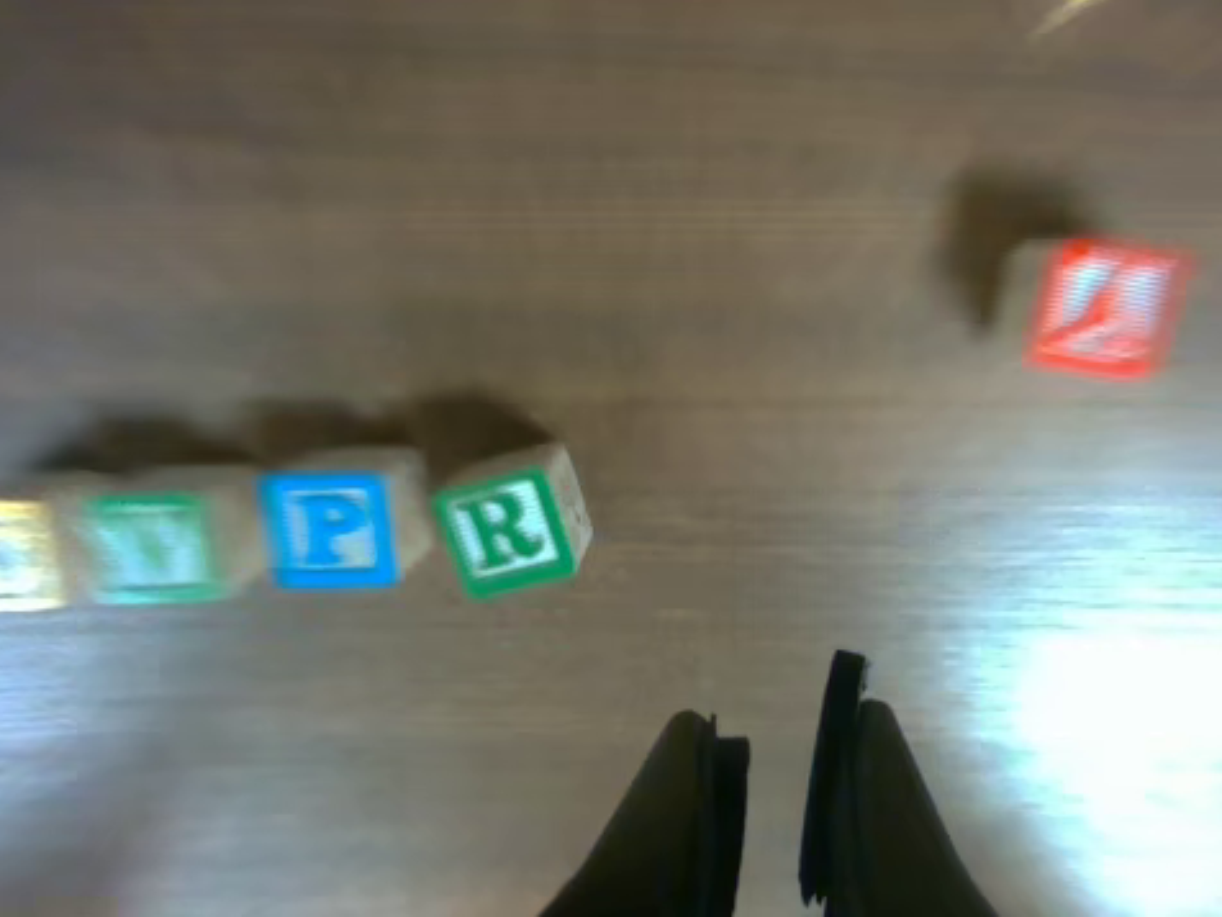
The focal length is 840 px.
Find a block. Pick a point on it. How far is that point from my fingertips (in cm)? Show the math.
Where the fingertips would meet: at (725, 758), depth ≈ 9.5 cm
Block: at (509, 504), depth ≈ 21.0 cm
Ahead = object depth - fingertip depth = 21.0 - 9.5 = 11.5 cm
Right of the fingertips ≈ -5.4 cm
Down from the fingertips ≈ -2.2 cm
Distance = √(ahead² + right² + down²) = √(11.5² + (-5.4)² + (-2.2)²) = 12.9 cm
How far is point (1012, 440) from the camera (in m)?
0.243
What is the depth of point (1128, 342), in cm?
20.6
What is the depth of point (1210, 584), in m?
0.255
